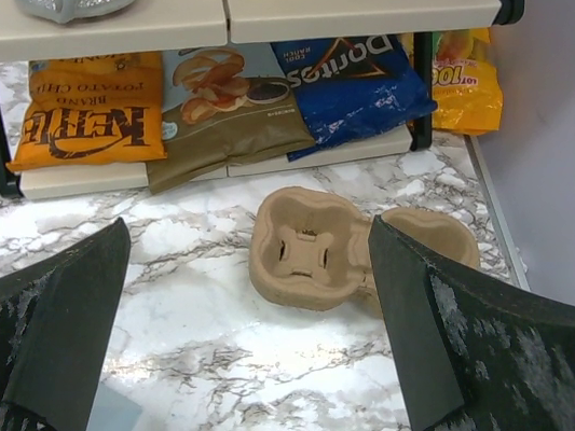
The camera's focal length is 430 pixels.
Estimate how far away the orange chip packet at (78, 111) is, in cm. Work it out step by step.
True span: about 14.9 cm
Edge pixels: (25, 116), (161, 105)
Apparent span = sqrt((161 - 25)^2 + (116 - 105)^2) = 136 px
Distance from the camera = focal length * true span / apparent span = 430 * 14.9 / 136 = 47.1 cm
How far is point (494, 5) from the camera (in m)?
0.35
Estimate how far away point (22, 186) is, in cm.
46.2
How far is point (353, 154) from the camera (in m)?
0.52
